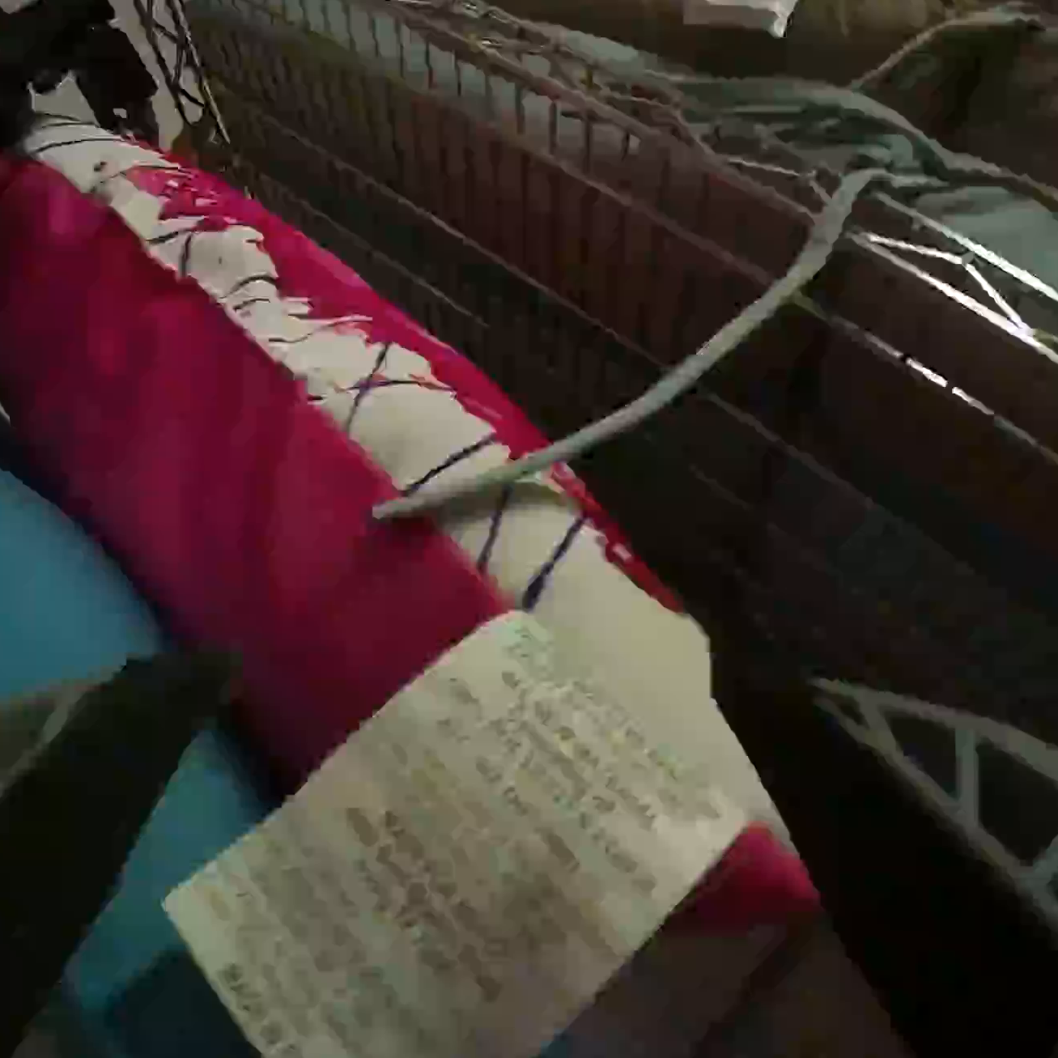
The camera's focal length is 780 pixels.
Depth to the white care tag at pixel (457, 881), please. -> The camera is 13.8 centimetres from the white care tag at pixel (457, 881).
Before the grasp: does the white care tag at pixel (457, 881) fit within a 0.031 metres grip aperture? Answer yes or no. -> No
